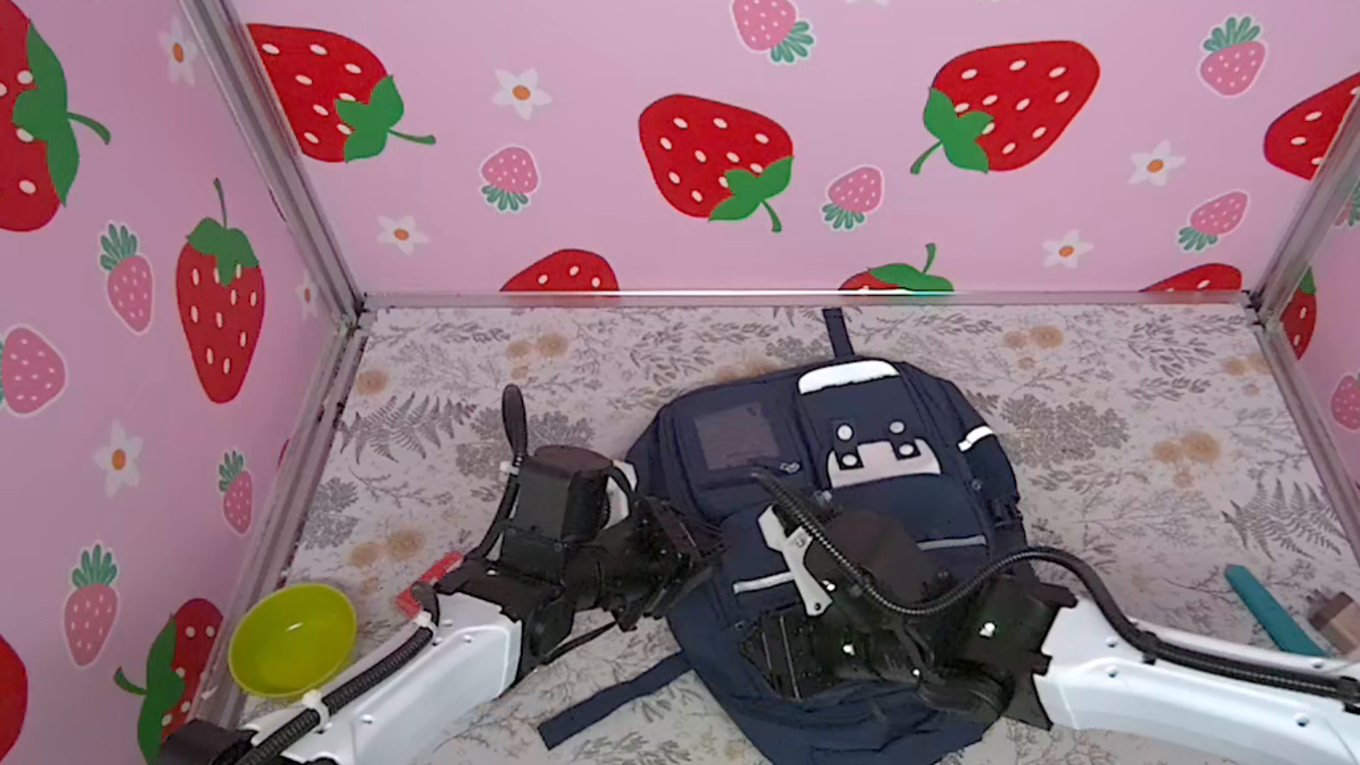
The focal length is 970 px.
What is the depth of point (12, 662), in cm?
71.9
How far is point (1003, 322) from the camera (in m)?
1.231
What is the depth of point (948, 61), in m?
1.034
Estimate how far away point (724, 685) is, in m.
0.868
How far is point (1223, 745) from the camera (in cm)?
50.9
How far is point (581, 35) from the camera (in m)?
1.006
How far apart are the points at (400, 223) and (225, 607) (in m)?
0.484
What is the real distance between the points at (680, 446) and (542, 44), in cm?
44.7
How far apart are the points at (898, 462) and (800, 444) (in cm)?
10.5
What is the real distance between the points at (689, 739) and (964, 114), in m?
0.720
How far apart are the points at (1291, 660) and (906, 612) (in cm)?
20.7
